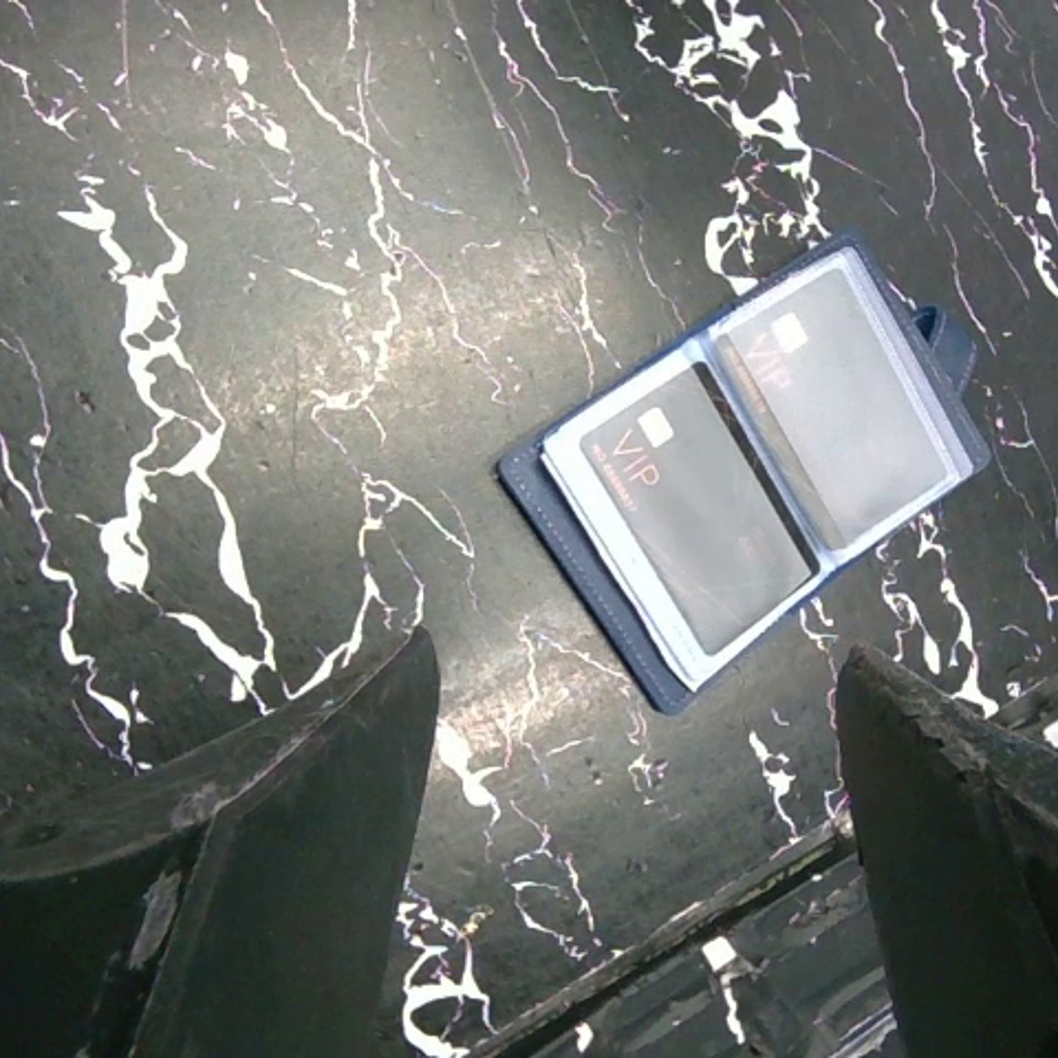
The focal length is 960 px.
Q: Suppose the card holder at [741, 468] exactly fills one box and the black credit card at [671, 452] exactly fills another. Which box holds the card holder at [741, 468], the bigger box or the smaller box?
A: the bigger box
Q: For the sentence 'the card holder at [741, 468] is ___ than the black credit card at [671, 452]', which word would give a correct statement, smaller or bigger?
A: bigger
